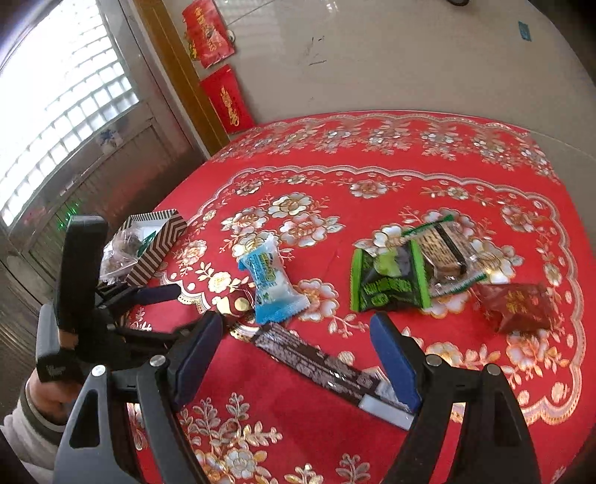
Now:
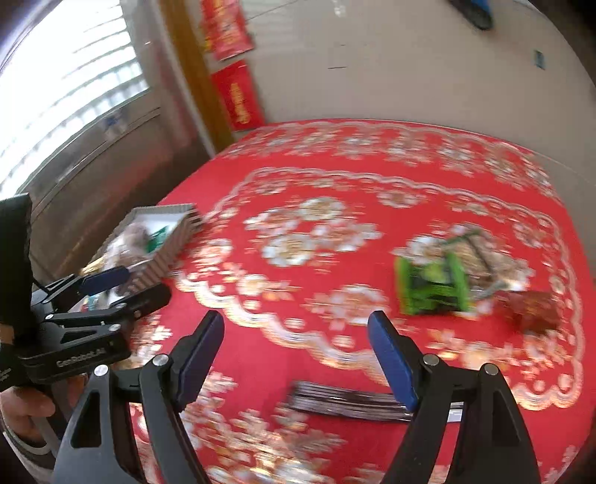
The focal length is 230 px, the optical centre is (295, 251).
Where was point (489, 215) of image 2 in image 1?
[471, 199]
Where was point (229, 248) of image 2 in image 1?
[205, 248]
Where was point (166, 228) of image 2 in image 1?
[154, 233]
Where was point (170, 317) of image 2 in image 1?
[153, 314]
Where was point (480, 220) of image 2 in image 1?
[460, 205]
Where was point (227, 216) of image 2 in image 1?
[207, 218]
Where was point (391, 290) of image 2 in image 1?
[346, 284]
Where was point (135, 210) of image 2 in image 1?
[130, 218]
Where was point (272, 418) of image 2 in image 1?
[226, 408]
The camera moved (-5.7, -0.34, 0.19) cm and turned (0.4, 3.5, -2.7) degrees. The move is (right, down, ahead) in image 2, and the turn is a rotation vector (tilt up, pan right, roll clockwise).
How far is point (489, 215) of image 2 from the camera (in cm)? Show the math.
Same point in image 1: (471, 199)
Lens distortion: too large to triangulate
Depth ~ 21.9 cm
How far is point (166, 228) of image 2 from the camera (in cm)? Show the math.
Same point in image 1: (154, 233)
Lens distortion: too large to triangulate
Depth ~ 33.7 cm
